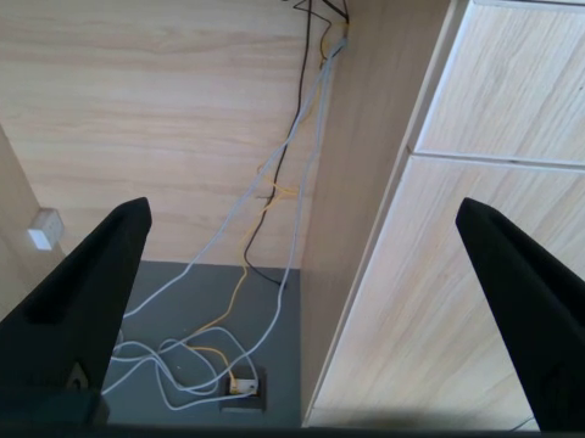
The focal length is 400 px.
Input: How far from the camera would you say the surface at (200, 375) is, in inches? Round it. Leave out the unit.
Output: 41
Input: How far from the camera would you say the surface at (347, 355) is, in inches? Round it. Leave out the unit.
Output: 26
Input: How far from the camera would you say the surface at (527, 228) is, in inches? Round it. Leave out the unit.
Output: 17
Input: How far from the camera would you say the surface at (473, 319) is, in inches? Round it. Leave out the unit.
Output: 22
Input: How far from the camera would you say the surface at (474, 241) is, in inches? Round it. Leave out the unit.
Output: 5
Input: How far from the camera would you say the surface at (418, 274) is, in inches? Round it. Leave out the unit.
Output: 19
